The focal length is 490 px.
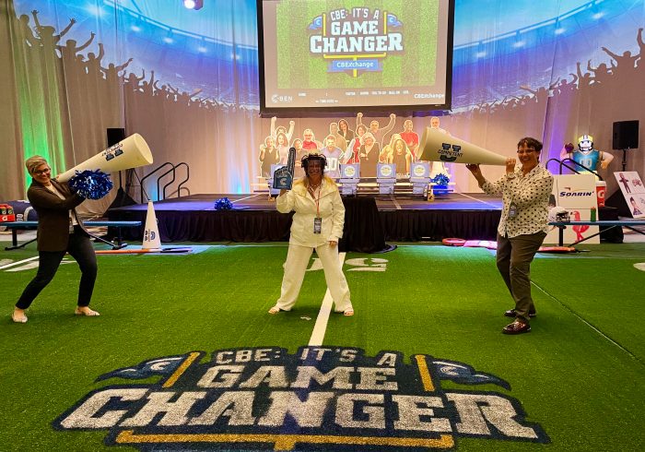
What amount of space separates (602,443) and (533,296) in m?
3.35

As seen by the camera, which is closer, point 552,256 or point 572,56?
point 552,256

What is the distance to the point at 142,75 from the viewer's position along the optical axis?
15.5m

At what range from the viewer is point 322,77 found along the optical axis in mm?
14781

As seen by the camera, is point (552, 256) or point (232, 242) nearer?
point (552, 256)

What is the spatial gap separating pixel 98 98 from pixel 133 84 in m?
1.23

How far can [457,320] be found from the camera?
15.9 ft

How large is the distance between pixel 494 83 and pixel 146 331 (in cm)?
1375

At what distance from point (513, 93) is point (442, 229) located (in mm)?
7257

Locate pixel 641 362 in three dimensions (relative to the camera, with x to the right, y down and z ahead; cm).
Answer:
(242, 103, 374)

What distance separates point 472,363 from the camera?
372cm

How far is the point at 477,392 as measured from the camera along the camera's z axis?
3.23 meters

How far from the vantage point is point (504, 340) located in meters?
4.24

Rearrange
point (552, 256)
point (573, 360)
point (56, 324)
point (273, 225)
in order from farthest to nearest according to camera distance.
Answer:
point (273, 225)
point (552, 256)
point (56, 324)
point (573, 360)

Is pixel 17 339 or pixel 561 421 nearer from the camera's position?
pixel 561 421

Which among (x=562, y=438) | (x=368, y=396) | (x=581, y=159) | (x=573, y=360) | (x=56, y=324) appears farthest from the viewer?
(x=581, y=159)

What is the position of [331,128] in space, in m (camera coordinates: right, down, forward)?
(0.28, -3.11, 15.80)

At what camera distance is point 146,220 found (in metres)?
9.40

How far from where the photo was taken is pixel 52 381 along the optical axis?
3.44m

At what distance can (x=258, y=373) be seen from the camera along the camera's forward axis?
3.55 meters

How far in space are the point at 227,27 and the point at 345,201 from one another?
32.4ft

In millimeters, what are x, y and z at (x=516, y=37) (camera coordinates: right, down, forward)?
(5864, -5696, 14945)

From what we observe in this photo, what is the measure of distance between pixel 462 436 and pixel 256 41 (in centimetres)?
1554
